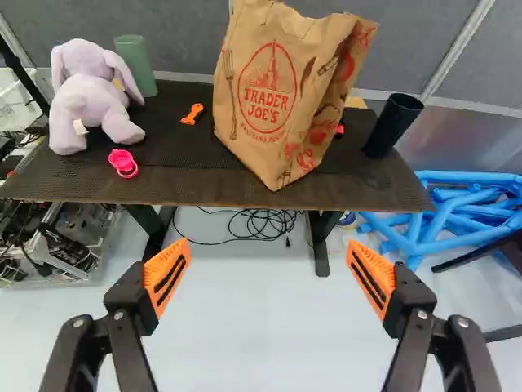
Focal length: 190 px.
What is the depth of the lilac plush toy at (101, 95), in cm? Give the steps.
Real size: about 21.8 cm
Opposite edges: (54, 97), (141, 95)
Size in the image = sqrt((141 - 54)^2 + (97 - 95)^2) = 87 px
Depth = focal length * real size / size in the image = 190 * 21.8 / 87 = 47.6 cm
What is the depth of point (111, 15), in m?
0.652
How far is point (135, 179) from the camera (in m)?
0.480
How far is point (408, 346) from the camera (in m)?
0.089
